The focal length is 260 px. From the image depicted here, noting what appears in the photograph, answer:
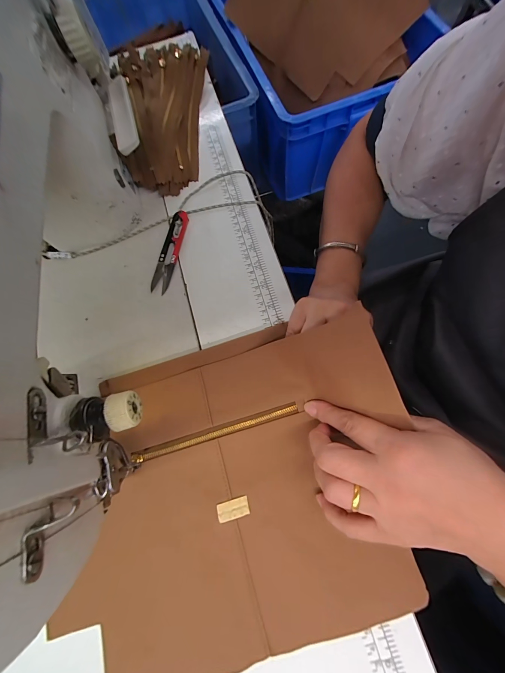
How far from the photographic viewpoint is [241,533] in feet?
0.739

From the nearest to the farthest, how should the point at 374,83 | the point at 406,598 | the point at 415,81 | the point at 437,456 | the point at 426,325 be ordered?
1. the point at 437,456
2. the point at 406,598
3. the point at 415,81
4. the point at 426,325
5. the point at 374,83

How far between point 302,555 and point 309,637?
5.4 cm

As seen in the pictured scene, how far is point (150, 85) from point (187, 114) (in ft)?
0.210

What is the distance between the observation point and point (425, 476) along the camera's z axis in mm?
171

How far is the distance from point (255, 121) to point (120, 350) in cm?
49.3

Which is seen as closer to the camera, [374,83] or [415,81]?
[415,81]

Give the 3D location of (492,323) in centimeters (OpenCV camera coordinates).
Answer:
(21.2, -1.1, 23.0)

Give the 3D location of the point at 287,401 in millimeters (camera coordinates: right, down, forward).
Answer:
(34, 63, 252)

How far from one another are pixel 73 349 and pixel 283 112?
50.2cm

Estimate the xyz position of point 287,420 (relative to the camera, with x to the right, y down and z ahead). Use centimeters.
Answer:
(3.4, 8.1, 25.0)

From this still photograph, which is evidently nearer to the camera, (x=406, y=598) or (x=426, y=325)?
(x=406, y=598)

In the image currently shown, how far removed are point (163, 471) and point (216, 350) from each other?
126mm

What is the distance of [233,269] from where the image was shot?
30.6 centimetres

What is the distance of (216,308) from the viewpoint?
0.964 ft

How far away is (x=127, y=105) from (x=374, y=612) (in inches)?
21.26

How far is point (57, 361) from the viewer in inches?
11.32

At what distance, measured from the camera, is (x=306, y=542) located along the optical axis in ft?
0.730

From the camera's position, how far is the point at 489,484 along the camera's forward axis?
168mm

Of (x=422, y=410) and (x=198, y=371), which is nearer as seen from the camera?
(x=198, y=371)

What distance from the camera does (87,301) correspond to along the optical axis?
30.4 cm

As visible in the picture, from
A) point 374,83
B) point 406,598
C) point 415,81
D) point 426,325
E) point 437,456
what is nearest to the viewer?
point 437,456

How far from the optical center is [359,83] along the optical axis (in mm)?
456
